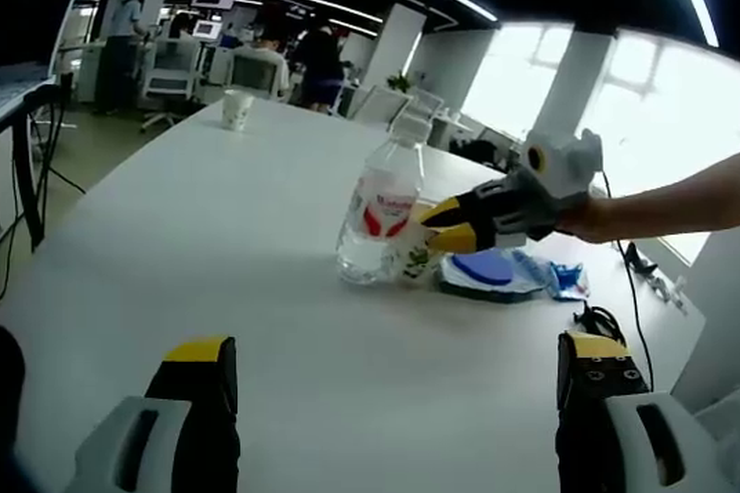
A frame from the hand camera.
Q1. The bottle width?
A1. approximately 5.5 centimeters

Q2. what is distance between the bottle at (390, 185) and the paper cup at (236, 104)
A2. approximately 48.4 centimeters

Q3. ok so the bottle and the paper cup at (236, 104), which one is further away from the camera in this shot
A3. the paper cup

